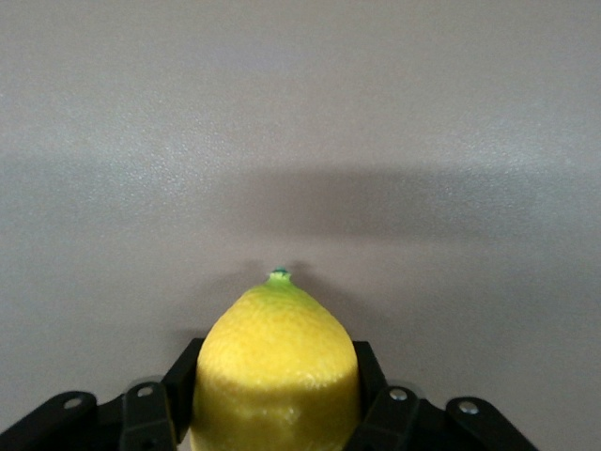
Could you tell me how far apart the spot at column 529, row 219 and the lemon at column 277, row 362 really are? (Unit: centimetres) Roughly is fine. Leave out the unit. 13
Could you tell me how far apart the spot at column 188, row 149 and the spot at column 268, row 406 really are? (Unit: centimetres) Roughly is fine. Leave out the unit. 10
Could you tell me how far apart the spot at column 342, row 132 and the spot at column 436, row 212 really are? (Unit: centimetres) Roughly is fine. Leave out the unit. 5
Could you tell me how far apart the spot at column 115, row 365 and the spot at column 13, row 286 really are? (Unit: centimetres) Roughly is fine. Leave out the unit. 6
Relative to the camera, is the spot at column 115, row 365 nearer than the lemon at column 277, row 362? No.
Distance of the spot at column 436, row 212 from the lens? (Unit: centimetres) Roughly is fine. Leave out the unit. 16
